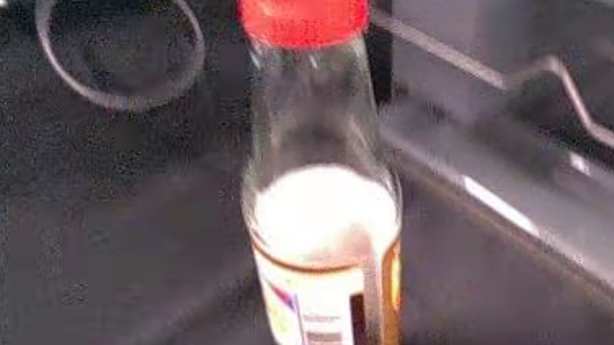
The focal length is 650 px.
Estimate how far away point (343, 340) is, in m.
0.211
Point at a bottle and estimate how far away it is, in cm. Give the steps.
Location: (320, 188)
Endpoints: (250, 161), (378, 145)
Size in the image = √((378 - 250)² + (161 - 145)²) = 129 px
Real size ≈ 3.6 cm
Depth = focal length × real size / size in the image = 650 × 3.6 / 129 = 18.1 cm
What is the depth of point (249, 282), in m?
0.300
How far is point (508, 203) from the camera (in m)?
0.322
